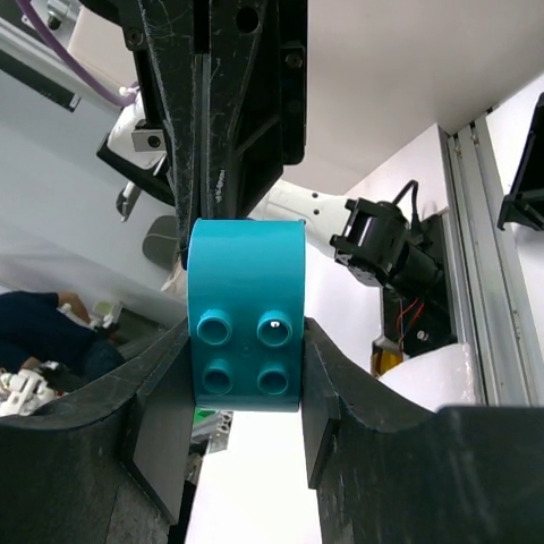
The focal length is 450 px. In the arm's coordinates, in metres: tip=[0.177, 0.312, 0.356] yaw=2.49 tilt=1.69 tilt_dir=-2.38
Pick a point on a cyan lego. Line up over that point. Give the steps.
Cyan lego: at (247, 265)
Where the gripper would land: right of the picture
Gap right in the picture ≈ 0.028 m (measured in the arm's xy plane; from this camera angle, the point appears left of the landing spot)
Gap up in the picture ≈ -0.012 m
Picture right, in the arm's axes = (cos(yaw), sin(yaw)) = (cos(2.49), sin(2.49)) = (-0.795, 0.606)
Picture up, in the arm's axes = (-sin(yaw), cos(yaw)) = (-0.606, -0.795)
Move = gap right · picture right + gap up · picture up = 0.028 · (-0.795, 0.606) + (-0.012) · (-0.606, -0.795) = (-0.015, 0.027) m
Target = tip + move = (0.177, 0.312) + (-0.015, 0.027) = (0.162, 0.339) m
Length of the move = √((-0.015)² + 0.027²) = 0.031 m
Already lined up (within 0.02 m)? 0.031 ≥ 0.02, so no
